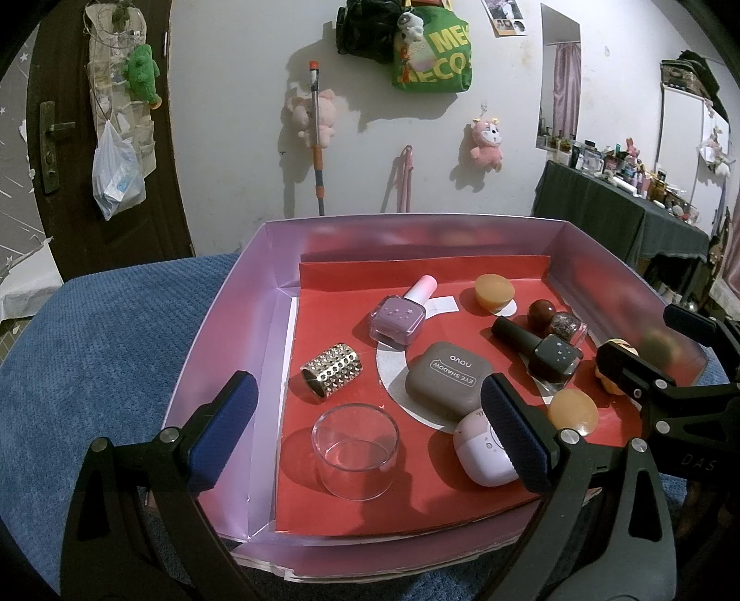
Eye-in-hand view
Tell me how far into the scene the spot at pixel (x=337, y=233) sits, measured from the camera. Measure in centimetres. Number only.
23.9
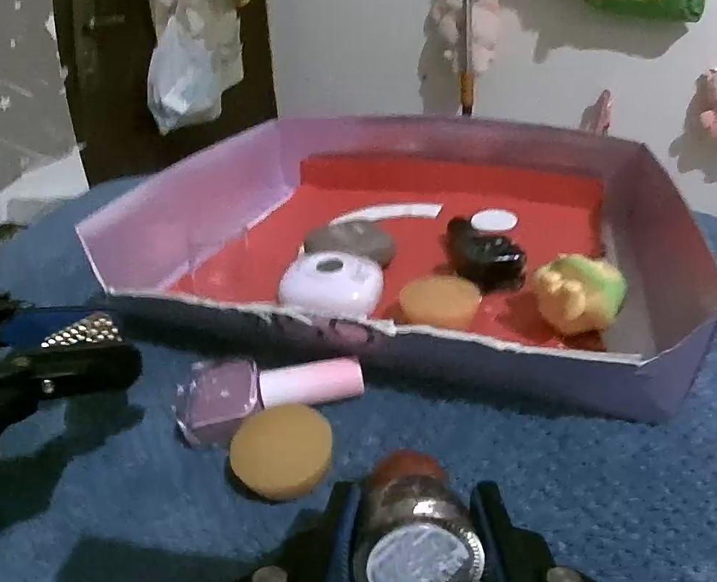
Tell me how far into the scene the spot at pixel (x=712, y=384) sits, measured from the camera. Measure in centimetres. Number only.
16.2
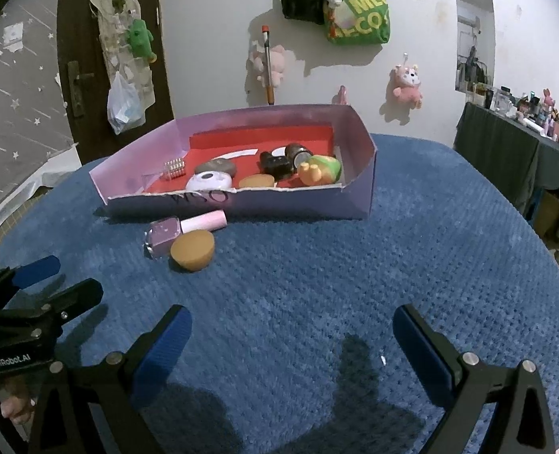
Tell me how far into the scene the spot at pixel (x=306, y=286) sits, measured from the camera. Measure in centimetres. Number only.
16.4
